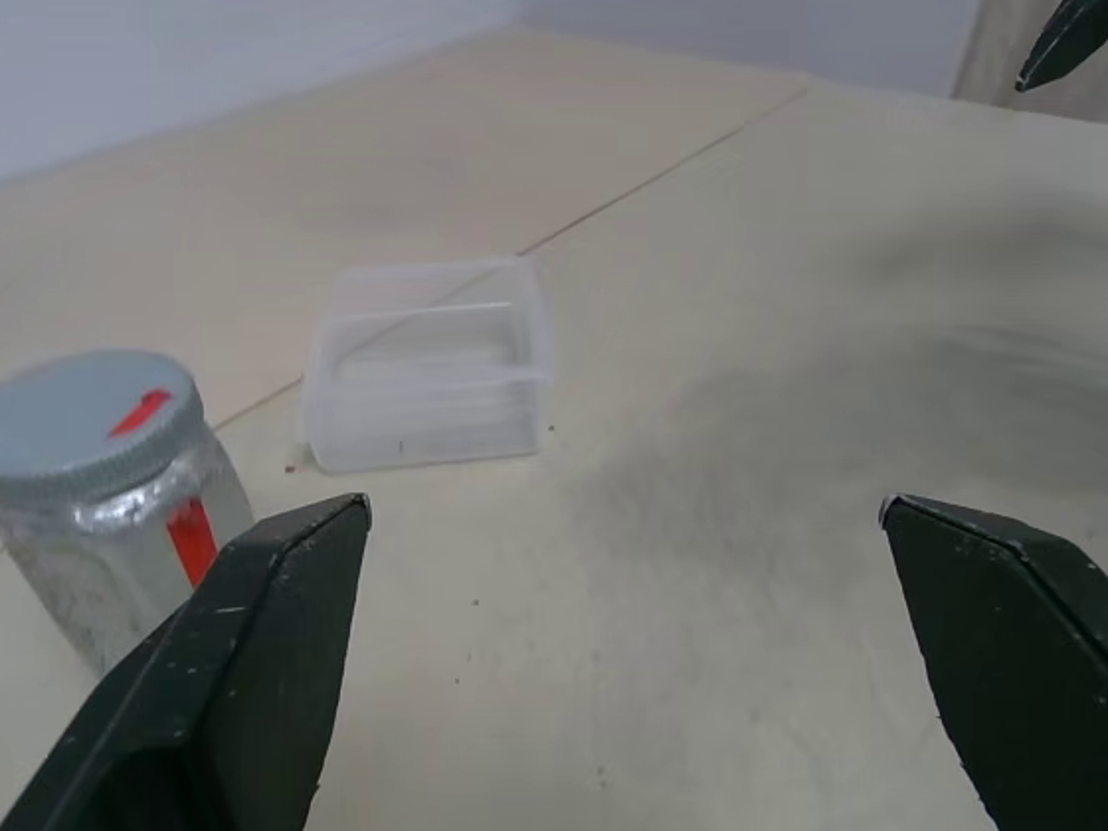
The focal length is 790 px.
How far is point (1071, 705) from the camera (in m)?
0.067
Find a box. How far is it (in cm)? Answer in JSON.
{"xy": [424, 365], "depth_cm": 35.0}
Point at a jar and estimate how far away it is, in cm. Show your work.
Position in the image: (101, 501)
Opposite edges: (8, 553), (212, 435)
Span in the image = √((212 - 8)² + (553 - 435)²) = 236 px
True span ≈ 5.4 cm
Distance from the camera = focal length · true span / span in the image = 790 · 5.4 / 236 = 18.1 cm
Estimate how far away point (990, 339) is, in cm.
36.7
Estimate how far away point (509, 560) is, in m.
0.267
